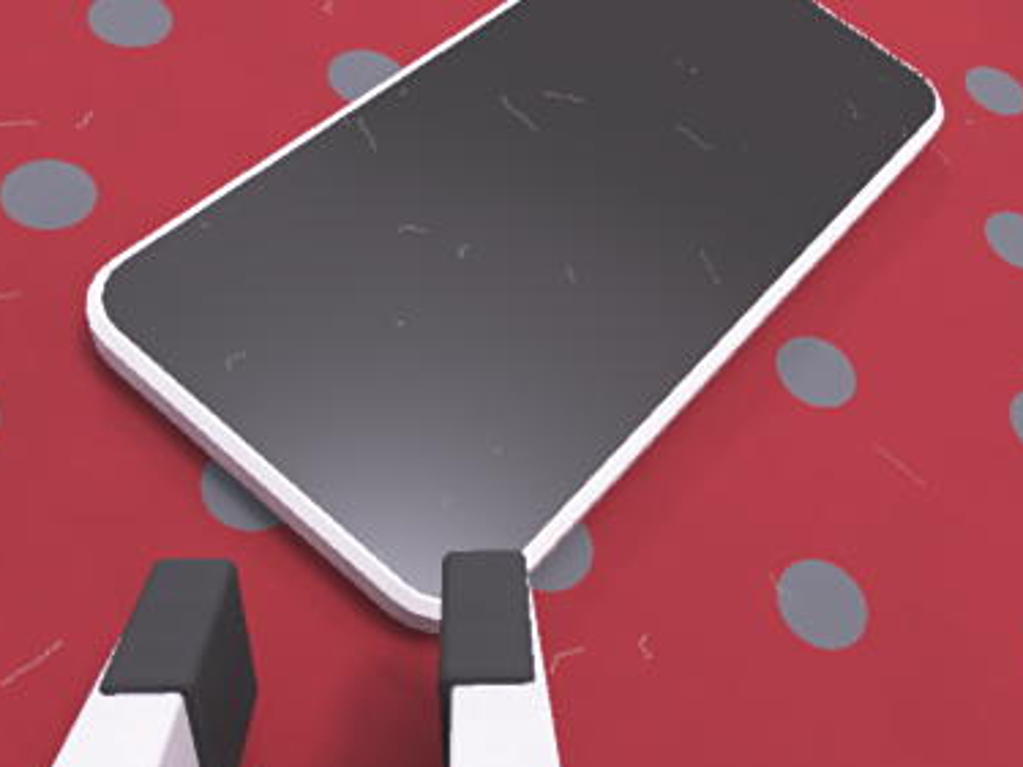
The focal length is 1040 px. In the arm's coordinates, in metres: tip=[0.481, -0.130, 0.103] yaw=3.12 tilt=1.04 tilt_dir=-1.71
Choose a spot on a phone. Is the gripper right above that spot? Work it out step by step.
Phone: at (514, 255)
Going straight down, the gripper lands at: (338, 667)
Gap right in the image: about 0.024 m
Gap up in the image: about 0.063 m
Image right, in the arm's axes = (cos(yaw), sin(yaw)) = (cos(3.12), sin(3.12)) = (-1.000, 0.022)
Image up, in the arm's axes = (-sin(yaw), cos(yaw)) = (-0.022, -1.000)
Move = gap right * image right + gap up * image up = 0.024 * (-1.000, 0.022) + 0.063 * (-0.022, -1.000) = (-0.025, -0.062) m
Goal = tip + move = (0.481, -0.130) + (-0.025, -0.062) = (0.456, -0.192) m
Distance to move = sqrt((-0.025)^2 + (-0.062)^2) = 0.067 m
Lined up (within 0.02 m)? 0.067 >= 0.02, so no
